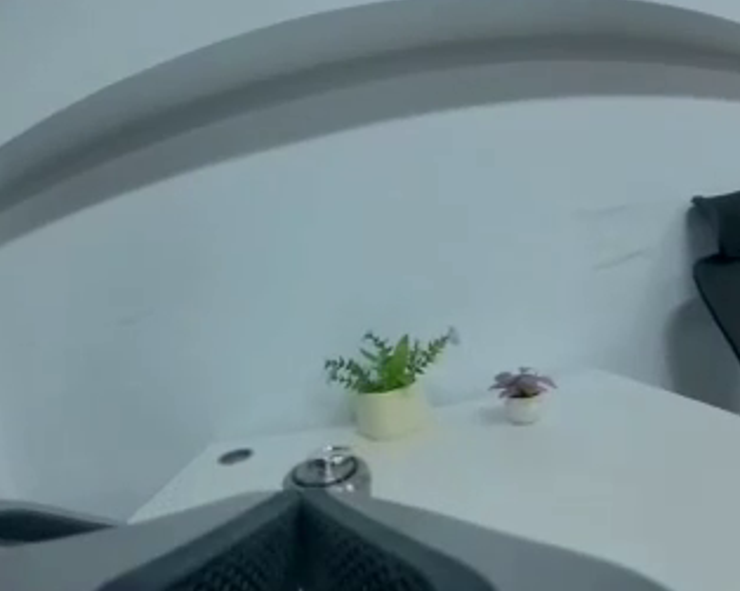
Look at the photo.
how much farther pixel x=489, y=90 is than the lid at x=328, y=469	0.506 m
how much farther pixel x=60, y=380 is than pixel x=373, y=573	0.558 m
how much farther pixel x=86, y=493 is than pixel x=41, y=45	0.153 m
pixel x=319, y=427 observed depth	0.663 m
